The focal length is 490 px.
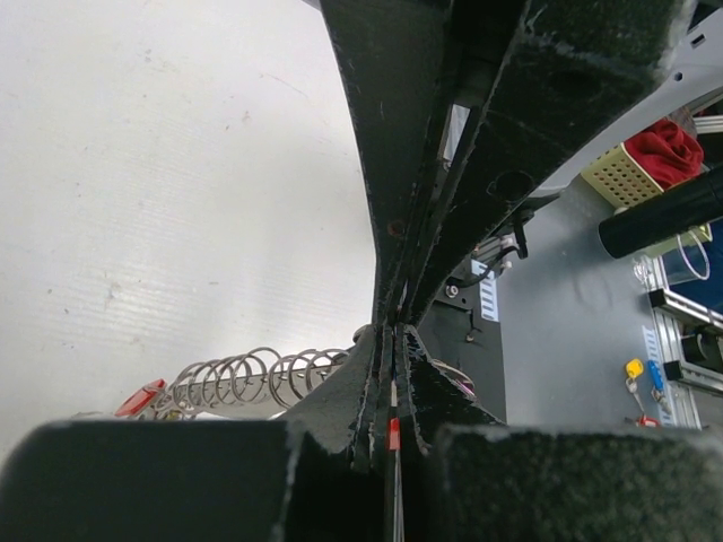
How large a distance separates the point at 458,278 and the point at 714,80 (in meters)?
0.304

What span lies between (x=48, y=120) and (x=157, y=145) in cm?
7.7

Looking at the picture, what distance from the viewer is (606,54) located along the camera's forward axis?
68mm

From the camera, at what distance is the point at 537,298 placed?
0.632 metres

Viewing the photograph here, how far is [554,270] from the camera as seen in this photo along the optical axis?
26.65 inches

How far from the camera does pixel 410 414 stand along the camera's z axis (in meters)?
0.078

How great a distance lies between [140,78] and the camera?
1.450 feet

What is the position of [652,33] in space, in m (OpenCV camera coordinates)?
(0.041, -0.034, 0.066)

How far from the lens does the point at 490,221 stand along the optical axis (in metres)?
0.118

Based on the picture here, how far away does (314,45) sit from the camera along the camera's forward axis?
57.5 centimetres

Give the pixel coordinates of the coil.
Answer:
[253, 378]

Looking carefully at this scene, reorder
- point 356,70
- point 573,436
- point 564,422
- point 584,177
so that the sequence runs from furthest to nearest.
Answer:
point 584,177 → point 564,422 → point 356,70 → point 573,436

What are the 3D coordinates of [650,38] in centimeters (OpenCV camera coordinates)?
(4.1, -3.3, 6.6)

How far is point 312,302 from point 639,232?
56.3cm

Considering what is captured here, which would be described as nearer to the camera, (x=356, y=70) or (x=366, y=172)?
(x=356, y=70)

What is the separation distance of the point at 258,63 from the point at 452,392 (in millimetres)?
507

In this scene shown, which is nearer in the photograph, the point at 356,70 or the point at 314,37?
the point at 356,70

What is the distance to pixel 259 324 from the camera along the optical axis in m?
0.417
